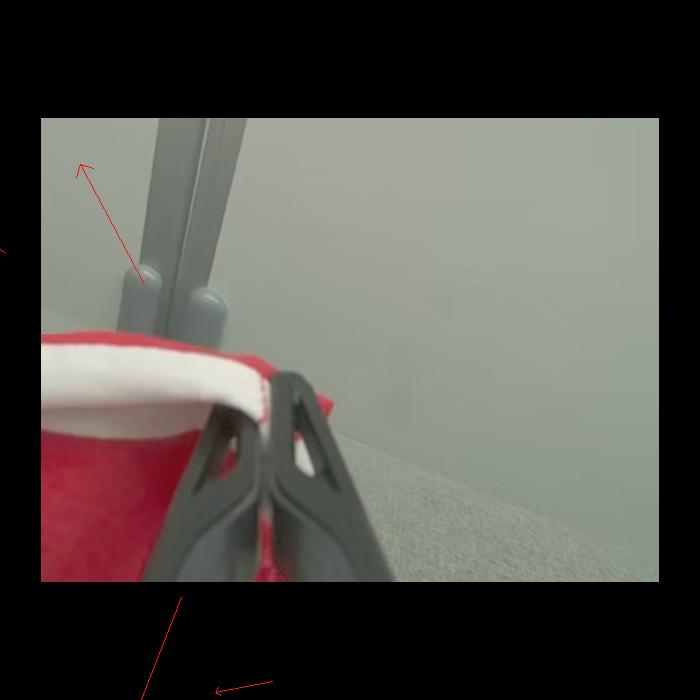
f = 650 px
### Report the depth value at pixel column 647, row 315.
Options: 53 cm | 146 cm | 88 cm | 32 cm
53 cm

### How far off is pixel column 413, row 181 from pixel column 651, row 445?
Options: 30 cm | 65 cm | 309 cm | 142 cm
30 cm

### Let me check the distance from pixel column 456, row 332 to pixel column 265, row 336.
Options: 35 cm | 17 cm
17 cm

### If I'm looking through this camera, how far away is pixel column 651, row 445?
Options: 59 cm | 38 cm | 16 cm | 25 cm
59 cm

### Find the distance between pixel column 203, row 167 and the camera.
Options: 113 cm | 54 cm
54 cm

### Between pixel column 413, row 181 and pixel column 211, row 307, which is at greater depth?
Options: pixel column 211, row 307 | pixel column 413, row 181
pixel column 211, row 307

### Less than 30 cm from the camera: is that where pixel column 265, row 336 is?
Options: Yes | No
No

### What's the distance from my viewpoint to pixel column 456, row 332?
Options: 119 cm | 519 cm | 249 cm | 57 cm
57 cm

